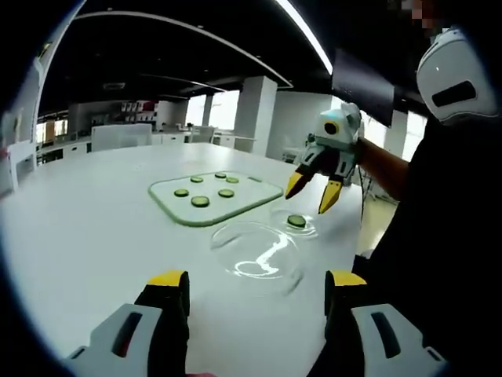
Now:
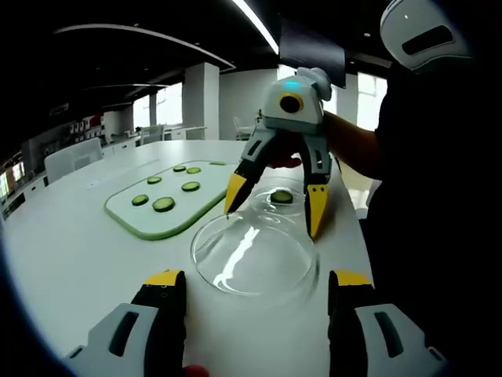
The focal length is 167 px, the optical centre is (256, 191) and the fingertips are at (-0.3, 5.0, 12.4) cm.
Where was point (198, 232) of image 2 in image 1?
[219, 229]
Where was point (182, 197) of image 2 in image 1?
[217, 200]
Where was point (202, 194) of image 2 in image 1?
[234, 202]
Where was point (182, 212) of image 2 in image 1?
[215, 211]
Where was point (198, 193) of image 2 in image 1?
[231, 200]
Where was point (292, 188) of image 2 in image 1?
[308, 215]
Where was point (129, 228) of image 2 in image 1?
[168, 213]
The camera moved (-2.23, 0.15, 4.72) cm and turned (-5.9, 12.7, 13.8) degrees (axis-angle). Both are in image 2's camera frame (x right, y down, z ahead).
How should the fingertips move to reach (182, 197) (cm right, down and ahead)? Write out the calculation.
Same point in image 1: (217, 200)
Lens distortion: small
Without the rotation = (217, 200) rotated by (5.9, -12.7, -13.8) degrees = (177, 197)
Disparity in x = 177 - 182 = -5 px, too small to triangulate
Depth ≈ 23.2 cm
Right of the camera ≈ -11.1 cm
Down from the camera ≈ 0.9 cm
Offset = (right, down, depth) - fingertips = (-11.1, 0.9, 23.2) - (-0.3, 5.0, 12.4) = (-10.8, -4.1, 10.8) cm
Between the fingers? no
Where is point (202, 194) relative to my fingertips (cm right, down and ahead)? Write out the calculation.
Same point in image 1: (234, 202)
Lens distortion: small
Without the rotation = (234, 202) rotated by (5.9, -12.7, -13.8) degrees = (196, 195)
Disparity in x = 196 - 202 = -6 px, too small to triangulate
Depth ≈ 24.4 cm
Right of the camera ≈ -8.1 cm
Down from the camera ≈ 0.5 cm
Offset = (right, down, depth) - fingertips = (-8.1, 0.5, 24.4) - (-0.3, 5.0, 12.4) = (-7.8, -4.5, 12.0) cm
Between the fingers? no
